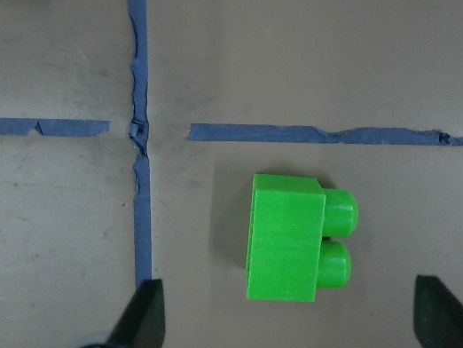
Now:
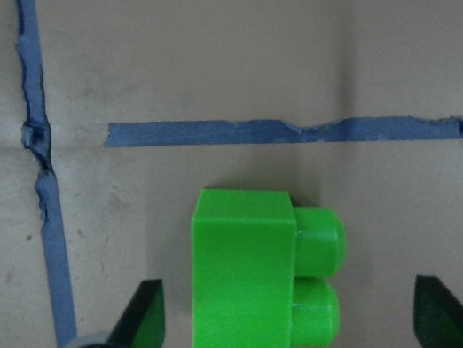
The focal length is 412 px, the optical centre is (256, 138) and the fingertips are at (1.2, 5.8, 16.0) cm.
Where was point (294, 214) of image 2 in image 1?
[324, 191]
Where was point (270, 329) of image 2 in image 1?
[303, 272]
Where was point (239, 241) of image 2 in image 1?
[286, 207]
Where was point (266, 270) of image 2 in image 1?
[303, 228]
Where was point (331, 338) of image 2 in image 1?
[344, 283]
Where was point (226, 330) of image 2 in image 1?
[273, 271]
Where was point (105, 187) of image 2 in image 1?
[184, 170]
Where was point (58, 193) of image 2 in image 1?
[149, 172]
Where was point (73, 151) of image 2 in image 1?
[163, 142]
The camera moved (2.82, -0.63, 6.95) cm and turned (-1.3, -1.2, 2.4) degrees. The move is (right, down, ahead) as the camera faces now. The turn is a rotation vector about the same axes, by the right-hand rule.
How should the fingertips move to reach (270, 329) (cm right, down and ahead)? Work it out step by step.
Match in image 1: (303, 272)
Lens distortion: small
Corrected for the turn = (303, 272) rotated by (1.3, 1.2, -2.4) degrees = (317, 260)
Disparity in y = 260 - 329 = -69 px
Pixels from centre = 260 - 138 = 122 px
Depth = (focal length * move down - pixels from centre * move ahead) / disparity = (412 * (-0.63) - 122 * 6.95) / (-69) = (-259.56 - 847.9) / (-69) = -1107.46 / (-69) = 16.1 cm
Right of the camera = (x - centre x) * depth / focal length = (270 - 256) * 16.1 / 412 = 0.5 cm
Down from the camera = (y - centre y) * depth / focal length = (329 - 138) * 16.1 / 412 = 7.5 cm
Offset = (right, down, depth) - fingertips = (0.5, 7.5, 16.1) - (1.2, 5.8, 16.0) = (-0.7, 1.7, 0.1) cm
Between the fingers? maybe
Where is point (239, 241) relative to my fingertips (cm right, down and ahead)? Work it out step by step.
Match in image 1: (286, 207)
Lens distortion: small
Corrected for the turn = (286, 207) rotated by (1.3, 1.2, -2.4) degrees = (297, 196)
Disparity in x = 297 - 239 = 58 px
Pixels from centre = 297 - 256 = 41 px
Depth = (focal length * move right - pixels from centre * move ahead) / disparity = (412 * 2.82 - 41 * 6.95) / 58 = (1161.84 - 284.95) / 58 = 876.89 / 58 = 15.1 cm
Right of the camera = (x - centre x) * depth / focal length = (239 - 256) * 15.1 / 412 = -0.6 cm
Down from the camera = (y - centre y) * depth / focal length = (241 - 138) * 15.1 / 412 = 3.8 cm
Offset = (right, down, depth) - fingertips = (-0.6, 3.8, 15.1) - (1.2, 5.8, 16.0) = (-1.8, -2.0, -0.9) cm
Between the fingers? no
